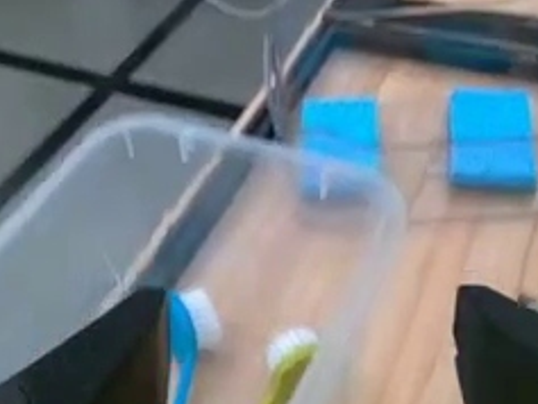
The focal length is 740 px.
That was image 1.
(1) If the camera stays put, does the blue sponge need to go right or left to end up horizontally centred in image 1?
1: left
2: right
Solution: 1
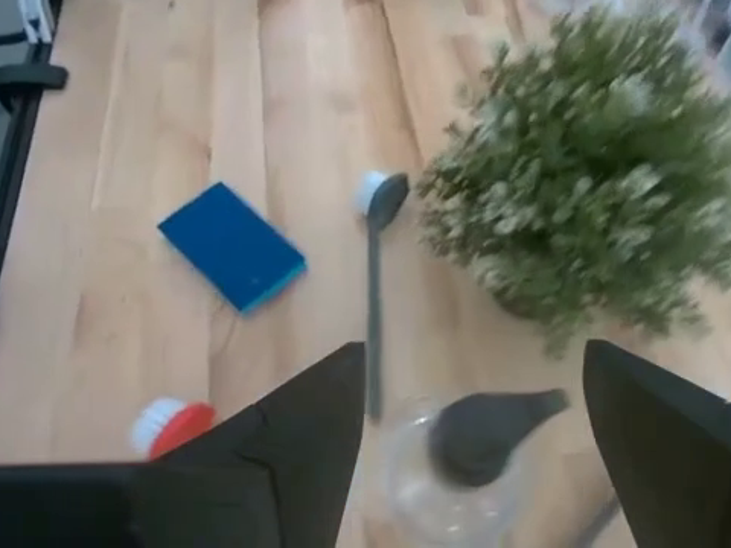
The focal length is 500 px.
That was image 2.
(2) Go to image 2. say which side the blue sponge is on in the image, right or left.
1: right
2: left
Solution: 2
